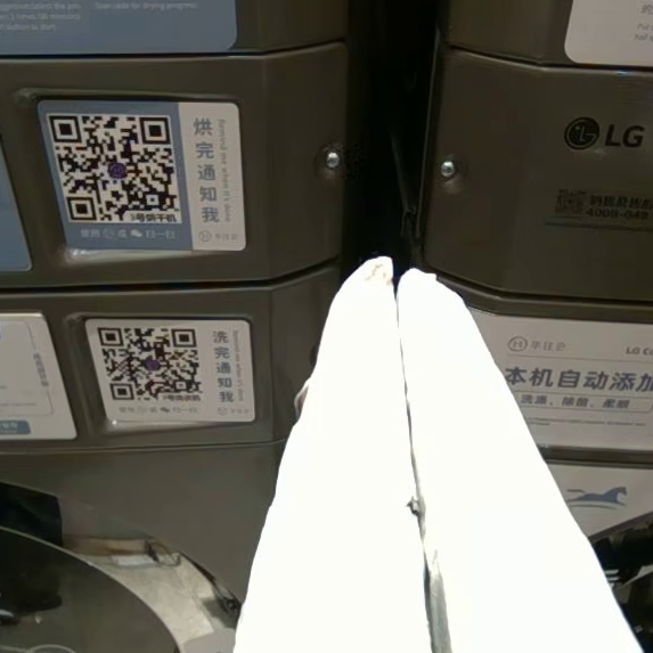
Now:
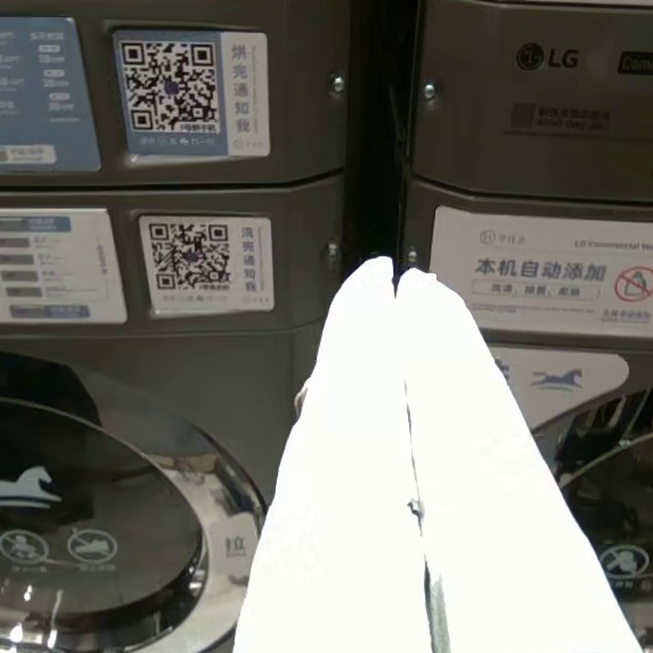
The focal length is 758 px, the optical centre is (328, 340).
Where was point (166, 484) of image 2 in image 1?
[135, 601]
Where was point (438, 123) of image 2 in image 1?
[459, 210]
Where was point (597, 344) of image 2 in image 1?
[647, 460]
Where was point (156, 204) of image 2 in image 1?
[105, 307]
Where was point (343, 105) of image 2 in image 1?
[339, 183]
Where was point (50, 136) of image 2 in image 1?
out of view
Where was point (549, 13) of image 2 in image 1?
[608, 79]
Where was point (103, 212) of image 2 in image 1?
[38, 317]
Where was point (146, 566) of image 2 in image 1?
out of view
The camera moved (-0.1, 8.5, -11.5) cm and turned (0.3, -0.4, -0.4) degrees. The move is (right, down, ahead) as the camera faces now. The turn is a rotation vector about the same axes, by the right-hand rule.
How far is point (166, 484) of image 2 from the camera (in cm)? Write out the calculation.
Same point in image 1: (135, 601)
Lens distortion: small
Without the rotation = (135, 601) rotated by (-0.3, 0.4, 0.4) degrees = (138, 604)
Parallax in y = 604 − 484 = 120 px
Pixels from centre = 604 − 340 = 264 px
Depth = (focal length × move down − pixels from centre × move ahead) ÷ parallax = (758 × 8.5 − 264 × (-11.5)) ÷ 120 = (6443 − (-3036)) ÷ 120 = 9479 ÷ 120 = 79.0 cm
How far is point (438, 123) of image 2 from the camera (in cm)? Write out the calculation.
Same point in image 1: (459, 210)
Lens distortion: small
Without the rotation = (459, 210) rotated by (-0.3, 0.4, 0.4) degrees = (465, 215)
Parallax in y = 215 − 123 = 92 px
Pixels from centre = 215 − 340 = -125 px
Depth = (focal length × move down − pixels from centre × move ahead) ÷ parallax = (758 × 8.5 − (-125) × (-11.5)) ÷ 92 = (6443 − 1437.5) ÷ 92 = 5005.5 ÷ 92 = 54.4 cm
